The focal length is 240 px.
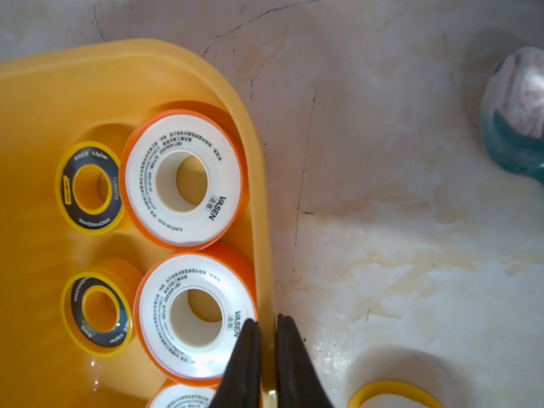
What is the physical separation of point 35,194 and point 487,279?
272 millimetres

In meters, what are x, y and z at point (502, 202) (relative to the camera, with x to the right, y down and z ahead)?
(0.112, -0.001, 0.118)

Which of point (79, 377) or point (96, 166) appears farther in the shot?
point (79, 377)

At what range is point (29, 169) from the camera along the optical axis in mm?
152

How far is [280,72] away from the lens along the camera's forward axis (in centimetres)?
13.9

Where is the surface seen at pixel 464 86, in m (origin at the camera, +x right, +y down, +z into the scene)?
(0.094, -0.053, 0.117)

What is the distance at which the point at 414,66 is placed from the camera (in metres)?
0.122

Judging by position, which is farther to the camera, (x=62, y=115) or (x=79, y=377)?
(x=79, y=377)

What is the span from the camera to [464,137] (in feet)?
0.391

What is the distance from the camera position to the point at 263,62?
0.141 meters

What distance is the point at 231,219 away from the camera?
0.436 ft

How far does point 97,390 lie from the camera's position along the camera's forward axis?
185mm

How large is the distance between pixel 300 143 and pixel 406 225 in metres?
0.071

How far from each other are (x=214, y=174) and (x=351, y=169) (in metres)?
0.076

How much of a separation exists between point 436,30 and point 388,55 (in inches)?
0.91

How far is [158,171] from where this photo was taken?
0.456 ft

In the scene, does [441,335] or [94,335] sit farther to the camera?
[94,335]
